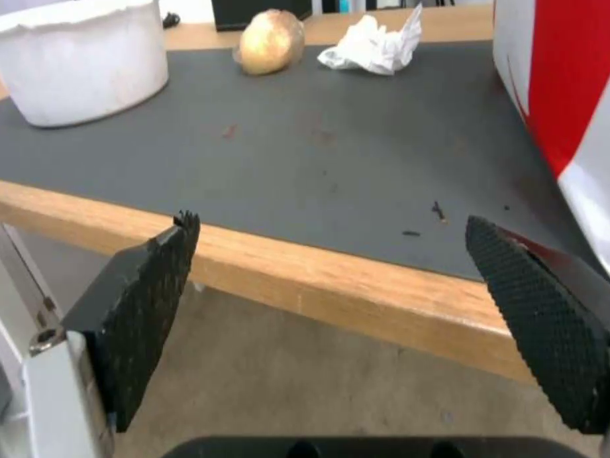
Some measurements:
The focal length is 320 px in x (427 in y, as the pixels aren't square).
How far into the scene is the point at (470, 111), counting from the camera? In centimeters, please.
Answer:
31.2 cm or so.
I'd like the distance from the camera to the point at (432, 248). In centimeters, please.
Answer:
Its depth is about 19.6 cm.
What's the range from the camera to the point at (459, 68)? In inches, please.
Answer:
15.4 in.
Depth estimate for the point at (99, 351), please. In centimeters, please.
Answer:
7.2 cm.
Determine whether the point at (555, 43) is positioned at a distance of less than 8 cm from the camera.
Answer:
No.
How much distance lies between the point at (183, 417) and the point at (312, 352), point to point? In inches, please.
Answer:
It's about 17.2 in.
